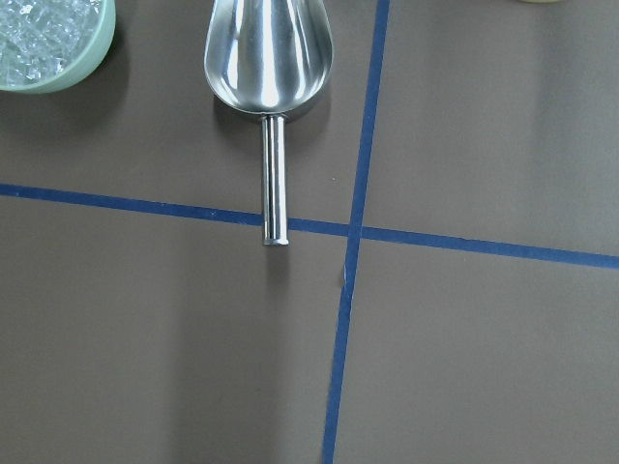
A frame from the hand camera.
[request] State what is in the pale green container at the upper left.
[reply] Clear, glassy-looking pieces are in the pale green container.
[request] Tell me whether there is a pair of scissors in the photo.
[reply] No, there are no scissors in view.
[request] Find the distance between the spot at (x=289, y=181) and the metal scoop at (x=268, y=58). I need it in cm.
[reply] Somewhere around 9.7 cm.
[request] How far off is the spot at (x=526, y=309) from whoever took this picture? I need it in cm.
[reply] That's 35.8 cm.
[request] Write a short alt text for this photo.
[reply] A shiny metal scoop lies on a grey surface marked with blue lines, near a pale green bowl of clear pieces.
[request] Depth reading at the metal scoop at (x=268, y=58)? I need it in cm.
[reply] Looks like 34.9 cm.
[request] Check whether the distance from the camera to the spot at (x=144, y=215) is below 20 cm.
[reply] no
